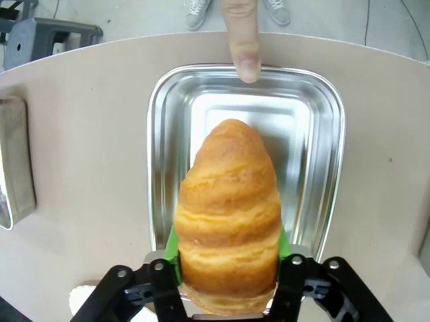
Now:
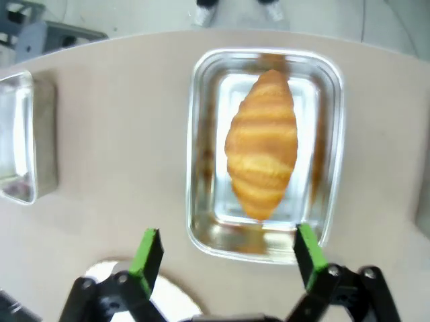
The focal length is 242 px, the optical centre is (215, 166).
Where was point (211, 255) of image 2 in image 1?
hidden
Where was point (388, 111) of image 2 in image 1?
[399, 133]
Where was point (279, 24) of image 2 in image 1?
[278, 12]
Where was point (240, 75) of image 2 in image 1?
[218, 92]
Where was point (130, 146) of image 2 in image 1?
[100, 171]
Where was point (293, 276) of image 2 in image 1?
hidden
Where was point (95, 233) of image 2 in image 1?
[76, 254]
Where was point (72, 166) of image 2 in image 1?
[48, 188]
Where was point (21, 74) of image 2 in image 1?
out of view
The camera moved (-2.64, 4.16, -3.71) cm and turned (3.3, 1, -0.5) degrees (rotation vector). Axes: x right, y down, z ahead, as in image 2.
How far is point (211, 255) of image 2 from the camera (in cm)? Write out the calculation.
In image 1: hidden, so can't triangulate
Depth ≈ 28.2 cm
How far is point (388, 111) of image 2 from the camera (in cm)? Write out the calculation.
In image 1: (399, 133)
Lens distortion: too large to triangulate
Depth ≈ 21.3 cm
